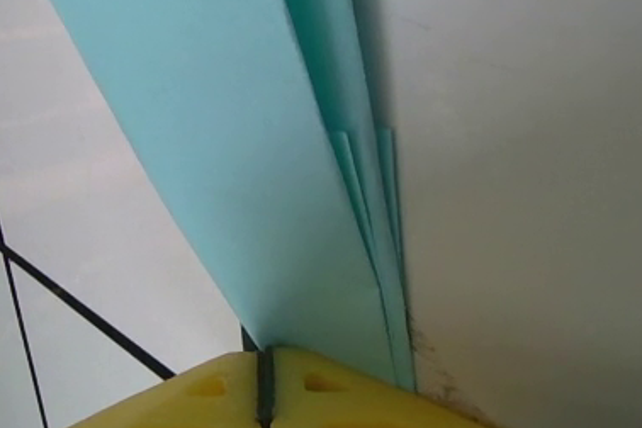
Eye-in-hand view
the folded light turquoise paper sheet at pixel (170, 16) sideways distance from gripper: Left by 12 mm
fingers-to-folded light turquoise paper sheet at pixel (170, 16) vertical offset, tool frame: Up by 50 mm
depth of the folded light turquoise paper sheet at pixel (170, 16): 79 mm
